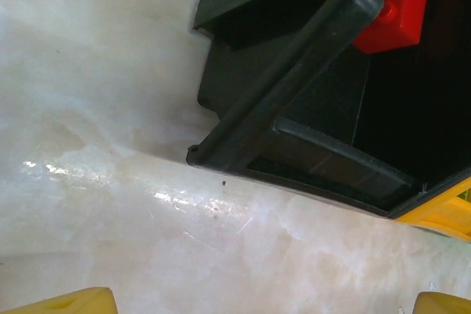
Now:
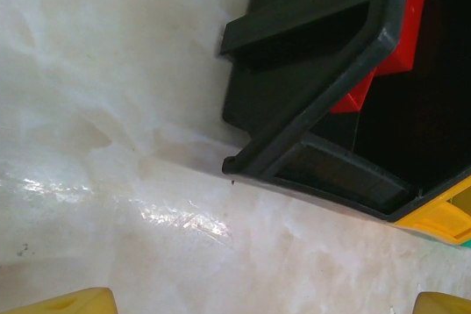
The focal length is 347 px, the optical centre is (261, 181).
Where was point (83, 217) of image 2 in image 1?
[56, 225]
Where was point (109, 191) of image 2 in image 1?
[84, 197]
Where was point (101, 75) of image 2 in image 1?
[72, 73]
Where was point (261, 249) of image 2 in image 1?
[256, 252]
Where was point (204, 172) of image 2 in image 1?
[191, 173]
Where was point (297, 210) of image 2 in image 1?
[296, 210]
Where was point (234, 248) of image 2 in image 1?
[225, 252]
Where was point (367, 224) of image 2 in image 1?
[375, 223]
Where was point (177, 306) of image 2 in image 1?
[163, 313]
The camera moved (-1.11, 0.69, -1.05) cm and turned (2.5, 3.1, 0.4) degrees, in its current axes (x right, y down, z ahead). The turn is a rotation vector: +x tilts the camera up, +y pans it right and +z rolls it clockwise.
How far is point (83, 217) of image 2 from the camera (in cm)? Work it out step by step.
In image 1: (56, 225)
Lens distortion: small
Corrected for the turn = (56, 225) rotated by (-2.5, -3.1, -0.4) degrees = (29, 244)
Parallax in x = 29 - 83 = -54 px
Pixels from centre = 29 - 261 = -232 px
Depth = (focal length * move right - pixels from centre * move ahead) / parallax = (347 * (-1.11) - (-232) * (-1.05)) / (-54) = (-385.17 - 243.6) / (-54) = -628.77 / (-54) = 11.6 cm
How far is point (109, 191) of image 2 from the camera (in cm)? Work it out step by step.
In image 1: (84, 197)
Lens distortion: small
Corrected for the turn = (84, 197) rotated by (-2.5, -3.1, -0.4) degrees = (59, 214)
Parallax in x = 59 - 109 = -50 px
Pixels from centre = 59 - 261 = -202 px
Depth = (focal length * move right - pixels from centre * move ahead) / parallax = (347 * (-1.11) - (-202) * (-1.05)) / (-50) = (-385.17 - 212.1) / (-50) = -597.27 / (-50) = 11.9 cm
